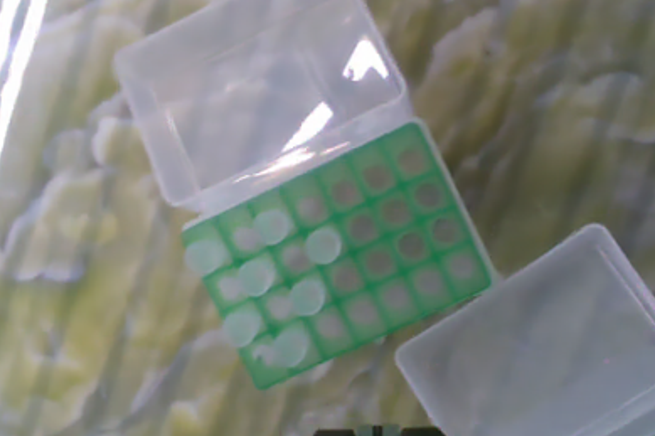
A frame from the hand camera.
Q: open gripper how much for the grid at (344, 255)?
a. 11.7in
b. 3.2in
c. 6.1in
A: b
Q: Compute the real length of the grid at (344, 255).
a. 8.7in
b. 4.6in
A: b
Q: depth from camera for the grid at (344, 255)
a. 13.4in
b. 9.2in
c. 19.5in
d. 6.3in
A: a
